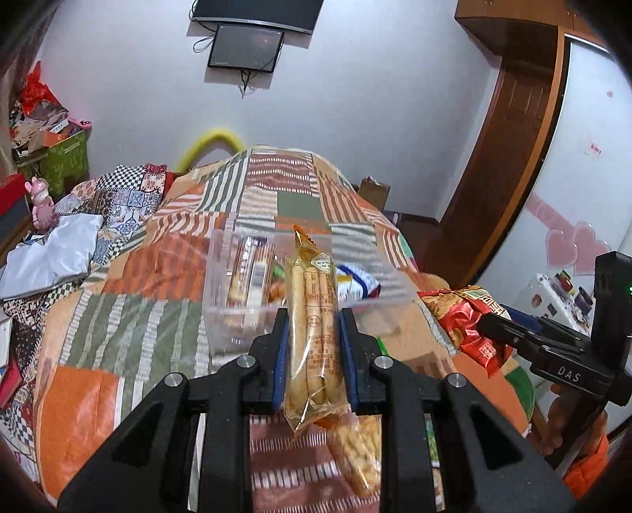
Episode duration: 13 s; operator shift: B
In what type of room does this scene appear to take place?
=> A bedroom
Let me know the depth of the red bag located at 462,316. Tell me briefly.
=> 17.3 cm.
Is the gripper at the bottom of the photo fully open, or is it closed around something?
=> The gripper is closed around a packet.
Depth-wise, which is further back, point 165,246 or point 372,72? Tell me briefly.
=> Point 372,72 is the more distant one.
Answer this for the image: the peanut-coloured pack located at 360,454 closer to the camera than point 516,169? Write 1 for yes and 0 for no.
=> 1
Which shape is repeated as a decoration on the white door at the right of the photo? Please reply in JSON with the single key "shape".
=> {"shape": "heart"}
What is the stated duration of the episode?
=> 13 seconds
